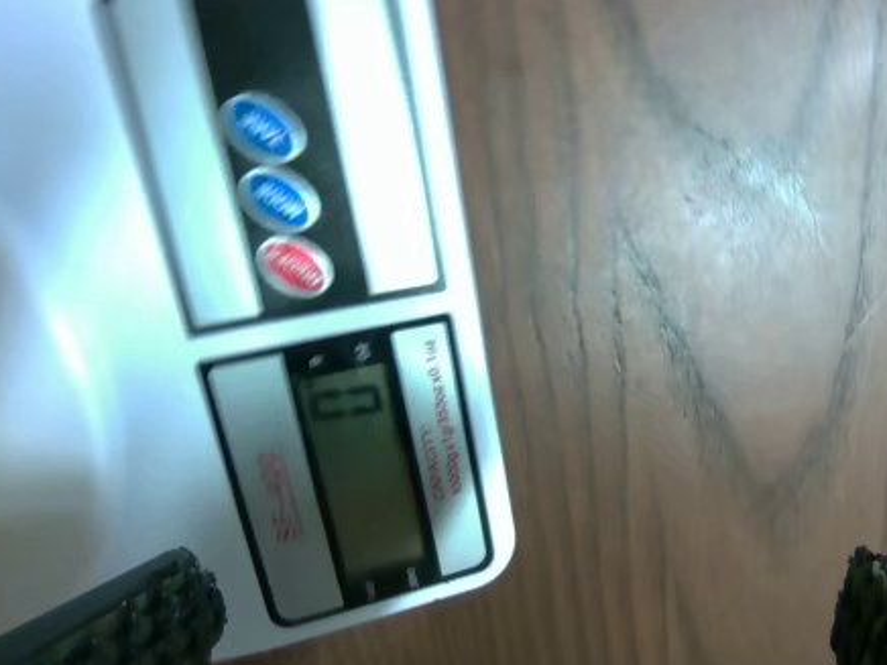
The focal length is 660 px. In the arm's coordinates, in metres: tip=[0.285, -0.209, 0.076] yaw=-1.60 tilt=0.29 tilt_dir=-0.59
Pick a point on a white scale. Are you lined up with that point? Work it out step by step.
White scale: pixel (184, 151)
Spot straight below the gripper: (484, 440)
Offset right in the image ≈ -0.061 m
Offset up in the image ≈ 0.066 m
Image right, in the arm's axes = (cos(yaw), sin(yaw)) = (cos(-1.60), sin(-1.60)) = (-0.029, -1.000)
Image up, in the arm's axes = (-sin(yaw), cos(yaw)) = (1.000, -0.029)
Move = offset right · image right + offset up · image up = -0.061 · (-0.029, -1.000) + 0.066 · (1.000, -0.029) = (0.068, 0.059) m
New position = tip + move = (0.285, -0.209) + (0.068, 0.059) = (0.353, -0.150) m
Distance to move = √(0.068² + 0.059²) = 0.090 m
Lined up (within 0.02 m)? 0.090 ≥ 0.02, so no
